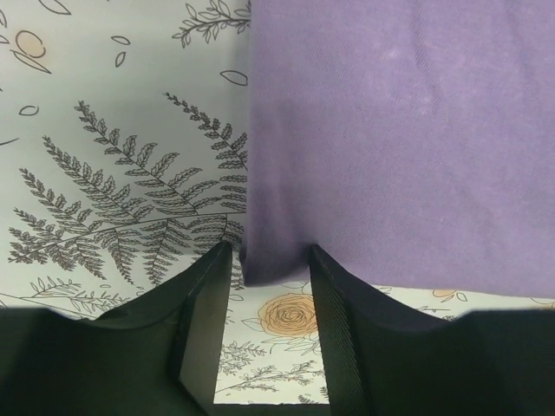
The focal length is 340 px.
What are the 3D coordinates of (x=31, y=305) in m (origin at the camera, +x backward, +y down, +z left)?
(-0.170, 0.048, 0.121)

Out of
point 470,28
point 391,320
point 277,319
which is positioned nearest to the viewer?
point 391,320

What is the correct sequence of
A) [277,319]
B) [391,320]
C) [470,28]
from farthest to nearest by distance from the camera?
[277,319] → [470,28] → [391,320]

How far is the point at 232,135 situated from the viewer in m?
0.117

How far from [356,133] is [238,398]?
8.61 inches

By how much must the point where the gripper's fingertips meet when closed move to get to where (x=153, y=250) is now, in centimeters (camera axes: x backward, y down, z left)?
(0.0, 0.0, 5.0)

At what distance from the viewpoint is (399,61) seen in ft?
0.315

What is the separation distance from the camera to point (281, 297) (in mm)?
175

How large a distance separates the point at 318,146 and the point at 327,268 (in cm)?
4.0

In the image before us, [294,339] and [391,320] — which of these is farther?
[294,339]

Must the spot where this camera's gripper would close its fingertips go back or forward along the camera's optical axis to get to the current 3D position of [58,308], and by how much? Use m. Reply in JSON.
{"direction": "forward", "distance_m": 0.023}

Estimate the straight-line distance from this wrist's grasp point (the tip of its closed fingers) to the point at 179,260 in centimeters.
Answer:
4.0

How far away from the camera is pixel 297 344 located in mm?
204

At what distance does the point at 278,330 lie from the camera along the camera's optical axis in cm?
19.3

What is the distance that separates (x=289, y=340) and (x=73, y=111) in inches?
6.30

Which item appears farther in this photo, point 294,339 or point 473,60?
point 294,339

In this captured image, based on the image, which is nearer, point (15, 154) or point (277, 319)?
point (15, 154)

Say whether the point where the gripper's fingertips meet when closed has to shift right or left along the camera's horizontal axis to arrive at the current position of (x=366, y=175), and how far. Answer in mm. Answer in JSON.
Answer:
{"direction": "right", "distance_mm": 35}

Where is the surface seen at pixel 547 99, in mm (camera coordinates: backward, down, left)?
(-102, -34, -84)

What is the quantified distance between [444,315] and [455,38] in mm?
152

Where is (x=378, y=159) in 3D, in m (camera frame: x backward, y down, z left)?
(-0.116, -0.017, -0.037)

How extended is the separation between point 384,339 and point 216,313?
0.244ft

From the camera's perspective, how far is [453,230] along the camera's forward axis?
0.440ft

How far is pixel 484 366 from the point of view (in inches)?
1.22

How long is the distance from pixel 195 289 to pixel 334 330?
0.038 metres

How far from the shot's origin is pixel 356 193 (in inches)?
4.89

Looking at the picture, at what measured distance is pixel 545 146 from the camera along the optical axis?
112 mm
